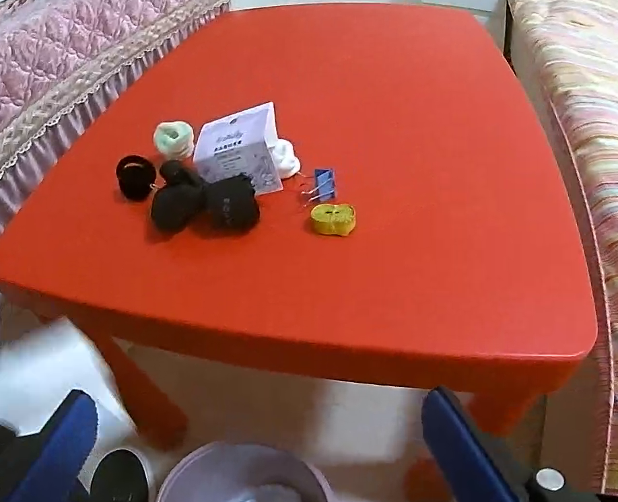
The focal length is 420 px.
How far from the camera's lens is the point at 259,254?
0.936 ft

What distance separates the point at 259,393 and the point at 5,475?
0.679 meters

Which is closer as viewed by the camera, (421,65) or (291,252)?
(291,252)

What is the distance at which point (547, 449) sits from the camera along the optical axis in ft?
1.583

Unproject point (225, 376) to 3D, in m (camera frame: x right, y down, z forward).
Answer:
(-0.152, 0.233, 0.734)

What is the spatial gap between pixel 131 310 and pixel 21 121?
0.339 meters

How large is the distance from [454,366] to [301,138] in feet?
0.814

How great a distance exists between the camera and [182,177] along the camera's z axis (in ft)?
0.976

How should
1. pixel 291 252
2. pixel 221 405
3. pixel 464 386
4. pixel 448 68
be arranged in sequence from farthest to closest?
pixel 221 405 > pixel 448 68 > pixel 291 252 > pixel 464 386

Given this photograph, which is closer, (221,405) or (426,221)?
(426,221)

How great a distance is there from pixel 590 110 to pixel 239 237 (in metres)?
0.599

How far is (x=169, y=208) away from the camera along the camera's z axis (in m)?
0.291

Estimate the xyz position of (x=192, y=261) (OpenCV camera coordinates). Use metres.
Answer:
(-0.083, 0.007, 0.287)

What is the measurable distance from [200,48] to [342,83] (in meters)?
0.307

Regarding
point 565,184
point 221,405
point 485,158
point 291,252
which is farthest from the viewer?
point 221,405

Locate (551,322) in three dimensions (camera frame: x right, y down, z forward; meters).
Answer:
(0.155, 0.041, 0.227)

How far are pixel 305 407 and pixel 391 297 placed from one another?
0.497m

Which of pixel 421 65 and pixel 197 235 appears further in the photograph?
pixel 421 65

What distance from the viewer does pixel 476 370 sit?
22.5 cm

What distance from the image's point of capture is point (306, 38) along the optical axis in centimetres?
58.6

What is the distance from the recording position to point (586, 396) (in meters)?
0.375

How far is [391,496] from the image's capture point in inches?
22.18

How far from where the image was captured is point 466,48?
1.728ft
